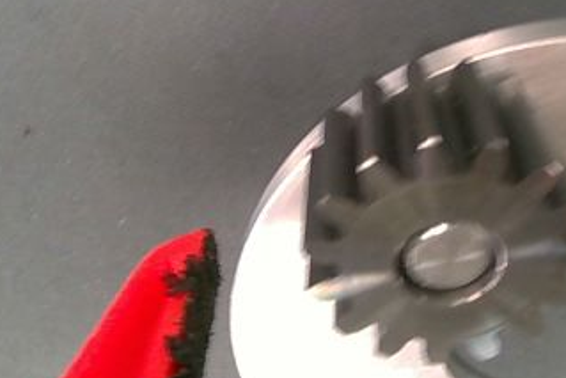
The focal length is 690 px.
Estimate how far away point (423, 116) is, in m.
0.104
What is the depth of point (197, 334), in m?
0.079
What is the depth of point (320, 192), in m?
0.099
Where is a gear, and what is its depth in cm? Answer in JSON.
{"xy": [444, 217], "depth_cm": 9.6}
